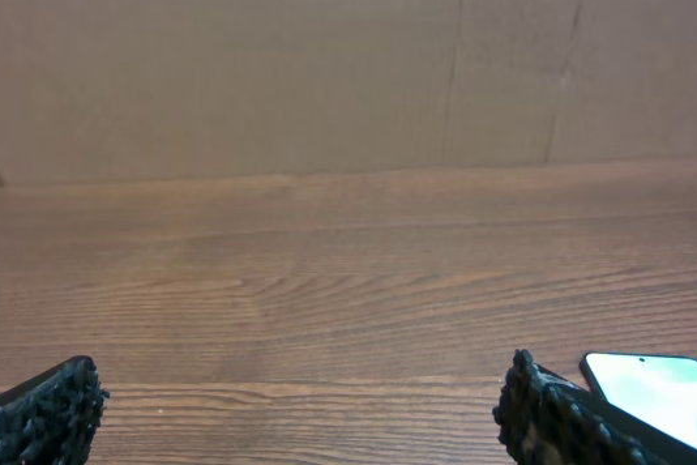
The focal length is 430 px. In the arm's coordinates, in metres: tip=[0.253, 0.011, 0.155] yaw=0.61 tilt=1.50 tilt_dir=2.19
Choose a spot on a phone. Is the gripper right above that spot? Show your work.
Phone: at (665, 388)
Where the gripper would land: below the picture
Offset right in the picture ≈ 0.220 m
Offset up in the picture ≈ 0.116 m
Picture right, in the arm's axes = (cos(yaw), sin(yaw)) = (cos(0.61), sin(0.61)) = (0.820, 0.573)
Picture up, in the arm's axes = (-sin(yaw), cos(yaw)) = (-0.573, 0.820)
Move = offset right × picture right + offset up × picture up = 0.220 × (0.820, 0.573) + 0.116 × (-0.573, 0.820) = (0.114, 0.221) m
Target = tip + move = (0.253, 0.011) + (0.114, 0.221) = (0.367, 0.232) m
Length of the move = √(0.114² + 0.221²) = 0.249 m
Lined up (within 0.02 m)? 0.249 ≥ 0.02, so no
